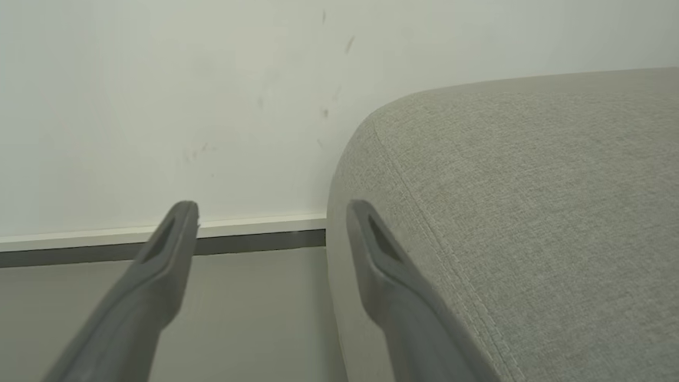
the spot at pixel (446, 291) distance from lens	200 mm
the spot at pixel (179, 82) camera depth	459 mm
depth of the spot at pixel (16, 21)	385 mm
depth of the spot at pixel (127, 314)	66 mm
